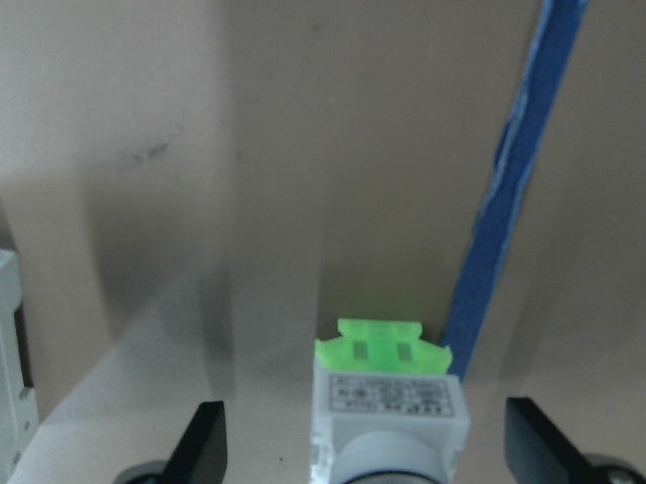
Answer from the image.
Between pixel (128, 446) and the button near (388, 404), the more distant from the lens is pixel (128, 446).
Of pixel (475, 364) and pixel (448, 230), nearest the camera position is pixel (448, 230).
The real-world distance between the button near (388, 404) and pixel (576, 468) is approximately 1.8 in.
The depth of pixel (33, 110) is 4.1 in.
The distance between the camera and pixel (576, 468) comes out to 4.3 in.
The picture puts pixel (353, 368) at a depth of 4.7 in.
Relative to the camera, pixel (187, 92) sits at a depth of 4.0 in.
The vector from pixel (33, 110) to pixel (353, 368) has a length of 3.8 in.
